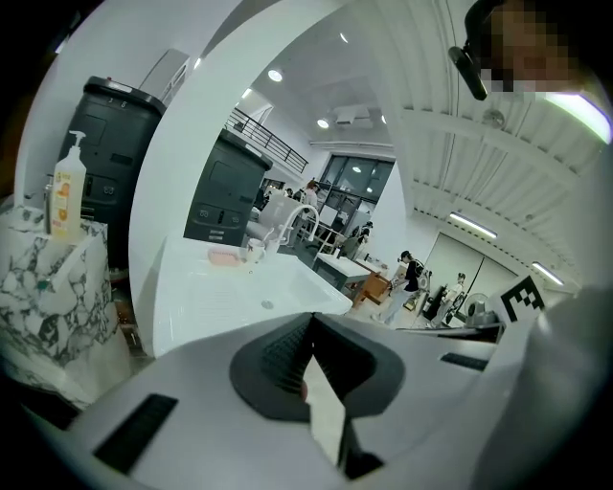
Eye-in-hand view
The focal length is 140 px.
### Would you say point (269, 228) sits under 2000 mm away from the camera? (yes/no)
Yes.

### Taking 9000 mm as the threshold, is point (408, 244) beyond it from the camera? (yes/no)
No.

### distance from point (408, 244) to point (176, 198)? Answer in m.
5.423 m.

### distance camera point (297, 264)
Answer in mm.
837 mm.

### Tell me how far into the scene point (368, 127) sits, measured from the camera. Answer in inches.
170.3 in.

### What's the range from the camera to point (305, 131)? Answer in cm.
605.6 cm.

